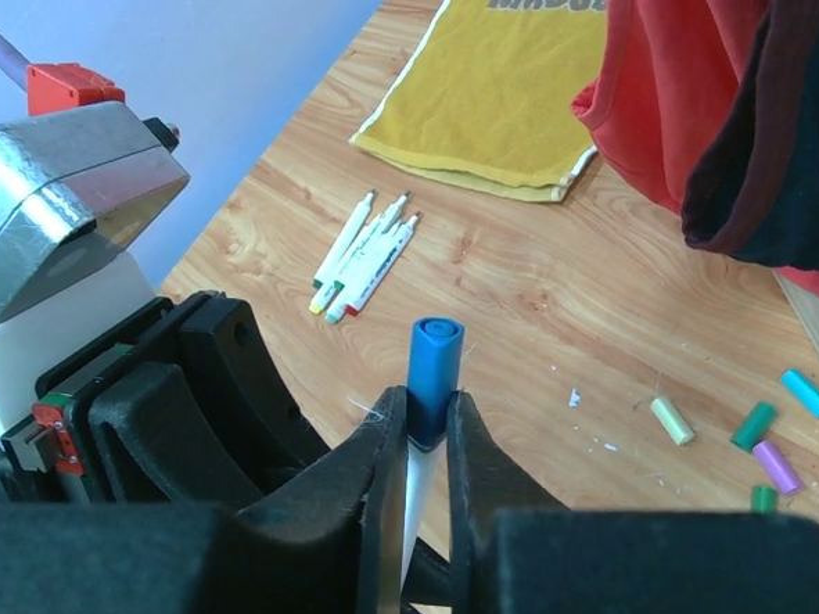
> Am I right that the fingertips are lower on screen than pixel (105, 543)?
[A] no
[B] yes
[A]
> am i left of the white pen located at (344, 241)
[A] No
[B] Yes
[A]
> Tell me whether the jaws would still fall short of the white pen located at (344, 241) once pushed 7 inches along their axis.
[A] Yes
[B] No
[A]
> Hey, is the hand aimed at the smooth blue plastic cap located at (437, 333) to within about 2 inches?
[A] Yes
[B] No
[A]
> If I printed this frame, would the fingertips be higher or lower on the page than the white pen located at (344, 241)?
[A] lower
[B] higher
[A]
